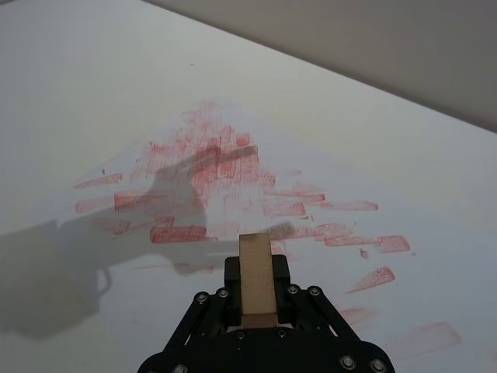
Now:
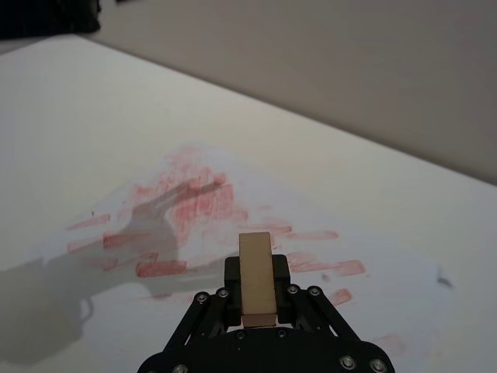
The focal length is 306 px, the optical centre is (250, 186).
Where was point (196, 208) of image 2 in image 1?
[216, 170]
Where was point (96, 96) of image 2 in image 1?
[107, 46]
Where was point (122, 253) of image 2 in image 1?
[135, 216]
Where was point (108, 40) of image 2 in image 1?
out of view
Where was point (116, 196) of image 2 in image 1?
[129, 154]
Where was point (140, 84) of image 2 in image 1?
[155, 33]
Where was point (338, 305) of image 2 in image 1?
[377, 286]
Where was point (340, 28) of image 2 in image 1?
out of view
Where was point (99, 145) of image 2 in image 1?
[110, 98]
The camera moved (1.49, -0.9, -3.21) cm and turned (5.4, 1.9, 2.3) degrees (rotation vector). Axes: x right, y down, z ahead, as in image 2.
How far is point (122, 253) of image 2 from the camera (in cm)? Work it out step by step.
In image 1: (135, 216)
Lens distortion: small
Corrected for the turn = (135, 216) rotated by (-5.4, -1.9, -2.3) degrees = (123, 251)
Shift in y = 251 - 253 = -2 px, too small to triangulate
Depth by eye ≈ 26.5 cm
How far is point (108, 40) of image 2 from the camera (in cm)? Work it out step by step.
In image 1: out of view, so can't triangulate
Depth by eye ≈ 58.3 cm
